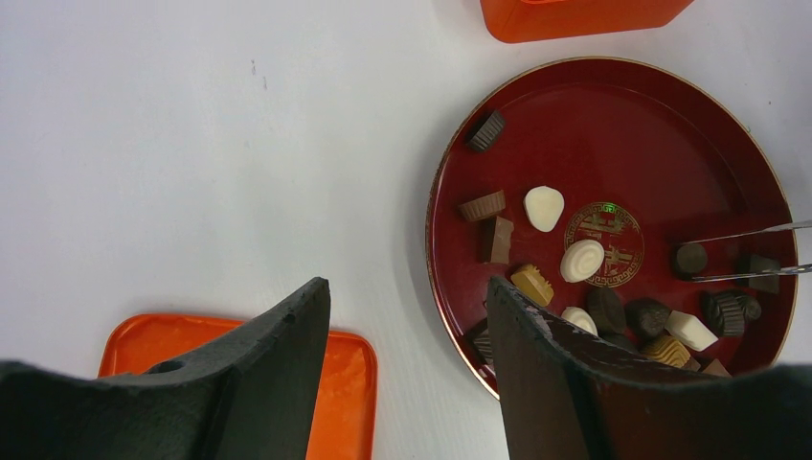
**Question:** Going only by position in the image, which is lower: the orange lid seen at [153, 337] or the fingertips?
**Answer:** the orange lid seen at [153, 337]

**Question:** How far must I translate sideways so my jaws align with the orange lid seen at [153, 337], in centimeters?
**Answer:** left 18.0 centimeters

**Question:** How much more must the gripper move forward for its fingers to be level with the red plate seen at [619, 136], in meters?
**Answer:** 0.204 meters

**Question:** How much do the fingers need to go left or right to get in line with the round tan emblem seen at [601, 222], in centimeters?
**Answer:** right 15.8 centimeters

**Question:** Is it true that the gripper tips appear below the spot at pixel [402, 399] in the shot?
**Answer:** no

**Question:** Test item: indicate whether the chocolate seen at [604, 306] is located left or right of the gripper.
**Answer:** right

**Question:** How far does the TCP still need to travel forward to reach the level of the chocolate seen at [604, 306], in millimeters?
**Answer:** 74 millimeters

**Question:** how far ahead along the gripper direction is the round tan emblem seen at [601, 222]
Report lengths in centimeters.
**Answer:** 13.8 centimeters

